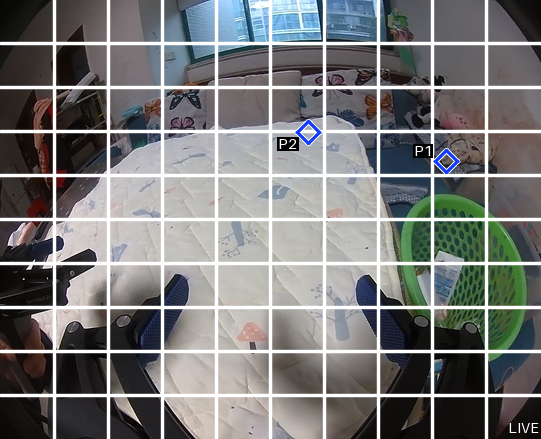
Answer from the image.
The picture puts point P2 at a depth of 0.487 m.
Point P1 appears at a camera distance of 0.664 m.
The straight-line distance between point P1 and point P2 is 0.713 m.
